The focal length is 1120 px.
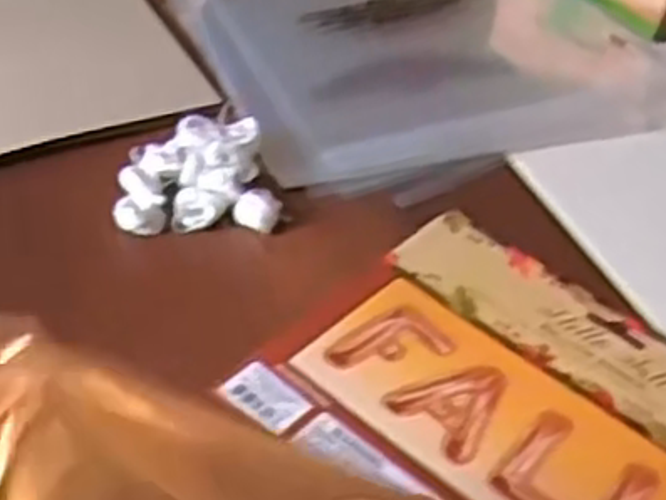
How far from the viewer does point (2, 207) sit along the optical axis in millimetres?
510

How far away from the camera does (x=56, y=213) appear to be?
0.506 metres

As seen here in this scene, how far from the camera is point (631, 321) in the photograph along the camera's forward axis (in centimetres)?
50.1

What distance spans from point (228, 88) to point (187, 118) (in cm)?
5.8

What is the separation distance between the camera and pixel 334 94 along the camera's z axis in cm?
60.2

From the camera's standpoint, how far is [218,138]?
21.35 inches

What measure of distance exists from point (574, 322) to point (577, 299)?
0.015 meters

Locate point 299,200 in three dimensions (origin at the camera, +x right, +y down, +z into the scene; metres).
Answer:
(-0.017, -0.024, 0.544)

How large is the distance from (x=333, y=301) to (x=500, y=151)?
0.472 ft

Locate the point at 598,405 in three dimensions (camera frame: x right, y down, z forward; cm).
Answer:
(10.6, 6.3, 46.3)

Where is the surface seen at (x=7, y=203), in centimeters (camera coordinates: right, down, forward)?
(-15.3, -2.2, 51.3)

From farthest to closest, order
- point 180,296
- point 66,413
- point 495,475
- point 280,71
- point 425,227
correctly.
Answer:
point 280,71
point 425,227
point 180,296
point 495,475
point 66,413

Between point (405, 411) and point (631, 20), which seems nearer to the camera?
point (405, 411)

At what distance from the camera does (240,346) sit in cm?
46.6

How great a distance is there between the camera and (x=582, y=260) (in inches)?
20.70

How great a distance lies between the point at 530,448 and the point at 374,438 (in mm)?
60

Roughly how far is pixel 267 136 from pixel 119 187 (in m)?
0.089

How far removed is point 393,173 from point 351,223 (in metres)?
0.042

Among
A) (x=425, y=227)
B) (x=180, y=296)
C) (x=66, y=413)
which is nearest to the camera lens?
(x=66, y=413)

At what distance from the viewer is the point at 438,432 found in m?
0.446

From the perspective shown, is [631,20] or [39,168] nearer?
[39,168]

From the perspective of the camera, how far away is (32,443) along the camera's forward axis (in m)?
0.262

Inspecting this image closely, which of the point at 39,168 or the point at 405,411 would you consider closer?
the point at 405,411
